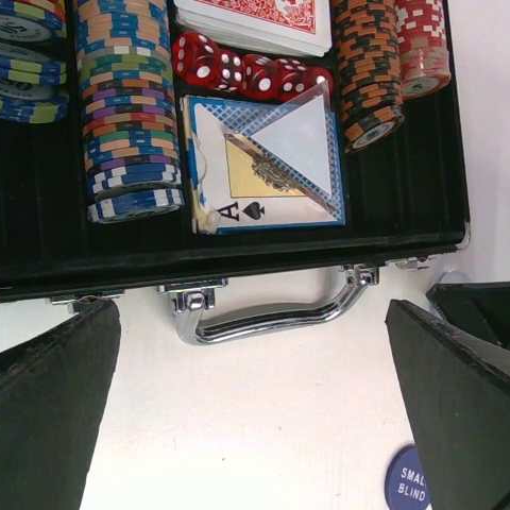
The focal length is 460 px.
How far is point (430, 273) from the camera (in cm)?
33.6
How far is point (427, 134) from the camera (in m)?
0.31
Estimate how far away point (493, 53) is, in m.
0.39
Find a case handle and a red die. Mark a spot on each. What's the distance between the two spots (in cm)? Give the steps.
Case handle: at (276, 318), depth ≈ 25.8 cm
Red die: at (194, 50), depth ≈ 20.9 cm
Offset across the image ≈ 13.5 cm
Depth offset = 25.8 − 20.9 = 4.9 cm
Straight-line distance = √(offset across the image² + depth offset²) = √(13.5² + 4.9²) = 14.4 cm
